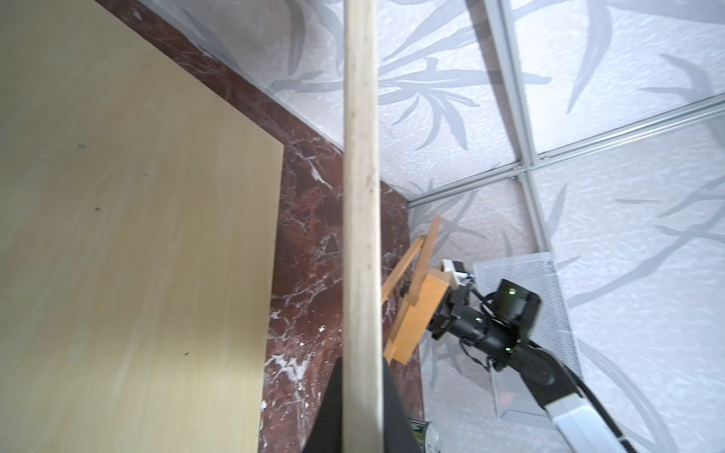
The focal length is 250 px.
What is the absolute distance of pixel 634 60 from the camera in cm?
48.0

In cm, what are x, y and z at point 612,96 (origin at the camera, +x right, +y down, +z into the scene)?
(55.0, -26.5, 55.3)

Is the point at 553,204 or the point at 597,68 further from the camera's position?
the point at 553,204

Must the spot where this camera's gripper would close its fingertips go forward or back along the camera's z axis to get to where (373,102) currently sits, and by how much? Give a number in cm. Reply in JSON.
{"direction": "back", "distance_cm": 2.8}

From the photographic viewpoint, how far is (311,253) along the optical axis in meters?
0.492

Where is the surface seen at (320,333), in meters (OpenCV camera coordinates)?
(-0.075, 0.186, 0.468)

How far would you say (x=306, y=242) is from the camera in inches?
19.15

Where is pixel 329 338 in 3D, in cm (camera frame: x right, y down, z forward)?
(-5.9, 20.1, 48.5)

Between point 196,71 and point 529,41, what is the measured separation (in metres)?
0.552

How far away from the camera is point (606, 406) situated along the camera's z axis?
56.0 cm

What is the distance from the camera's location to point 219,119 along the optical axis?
364 millimetres

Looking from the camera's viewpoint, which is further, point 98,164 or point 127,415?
point 98,164

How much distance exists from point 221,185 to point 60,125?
141 mm

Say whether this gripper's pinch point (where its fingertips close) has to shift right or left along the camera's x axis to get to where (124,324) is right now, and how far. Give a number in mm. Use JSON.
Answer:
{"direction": "left", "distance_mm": 196}

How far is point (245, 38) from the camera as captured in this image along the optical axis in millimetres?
420

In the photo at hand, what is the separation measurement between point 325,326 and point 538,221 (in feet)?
2.059

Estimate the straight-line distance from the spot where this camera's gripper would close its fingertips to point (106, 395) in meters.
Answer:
0.222

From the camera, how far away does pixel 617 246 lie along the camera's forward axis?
2.008 ft

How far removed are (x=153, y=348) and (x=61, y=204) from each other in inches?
5.22

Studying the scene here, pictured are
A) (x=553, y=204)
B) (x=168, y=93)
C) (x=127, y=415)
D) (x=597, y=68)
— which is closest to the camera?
(x=127, y=415)

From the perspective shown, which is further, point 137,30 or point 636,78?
point 636,78

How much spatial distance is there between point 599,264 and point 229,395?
811 millimetres

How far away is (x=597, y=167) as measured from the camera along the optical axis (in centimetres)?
67.0

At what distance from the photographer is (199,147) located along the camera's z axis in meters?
0.324

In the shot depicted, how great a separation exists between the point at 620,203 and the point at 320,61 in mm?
769

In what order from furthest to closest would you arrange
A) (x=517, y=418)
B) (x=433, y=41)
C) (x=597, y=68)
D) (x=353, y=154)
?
(x=517, y=418) → (x=597, y=68) → (x=433, y=41) → (x=353, y=154)

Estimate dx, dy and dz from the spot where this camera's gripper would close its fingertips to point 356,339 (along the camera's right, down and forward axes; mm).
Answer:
(-1, -25, -34)
